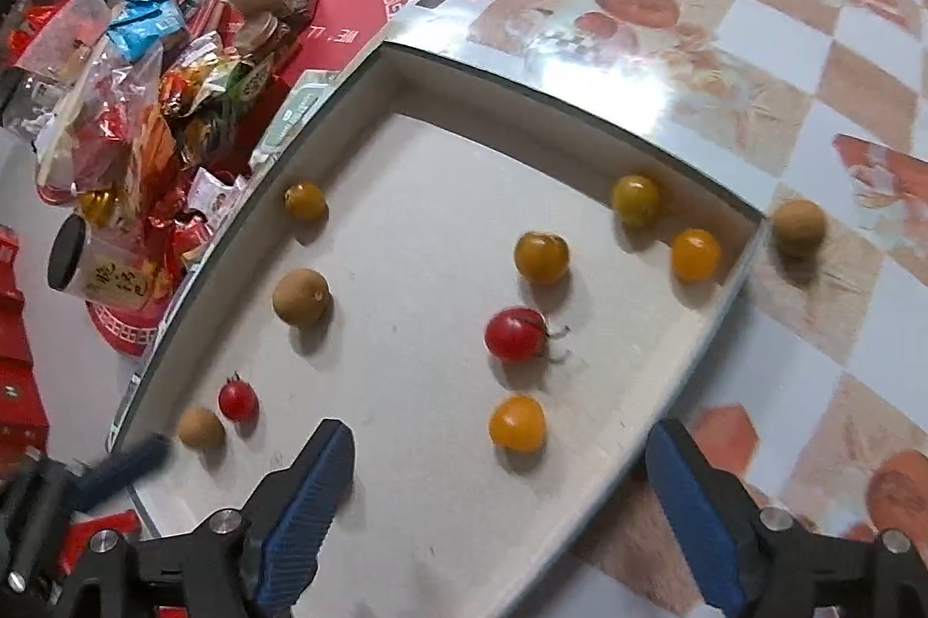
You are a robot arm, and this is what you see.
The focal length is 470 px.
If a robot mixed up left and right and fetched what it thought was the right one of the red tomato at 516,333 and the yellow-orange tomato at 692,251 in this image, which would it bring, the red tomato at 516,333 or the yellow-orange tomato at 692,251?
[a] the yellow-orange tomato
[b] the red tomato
b
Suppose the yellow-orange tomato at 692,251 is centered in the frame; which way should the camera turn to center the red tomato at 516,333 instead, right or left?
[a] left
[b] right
a
